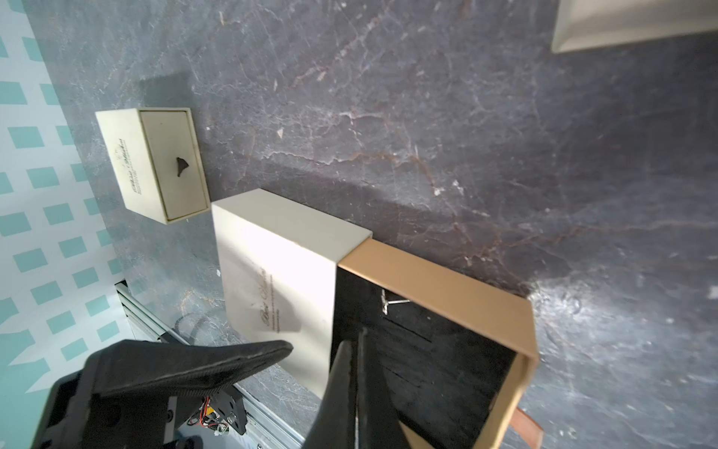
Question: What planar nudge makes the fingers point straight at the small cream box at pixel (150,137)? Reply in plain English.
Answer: Slide 5.6 inches left and 2.2 inches up.

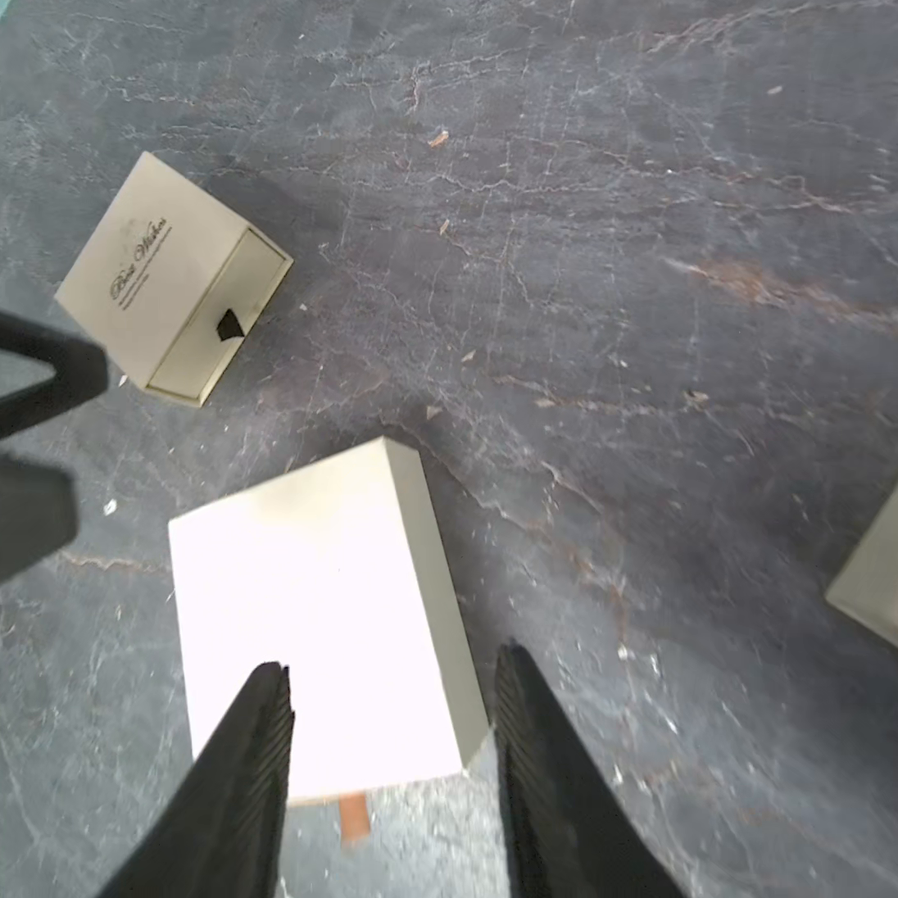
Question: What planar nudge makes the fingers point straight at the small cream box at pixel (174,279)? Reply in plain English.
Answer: Slide 3.5 inches left and 0.9 inches up.

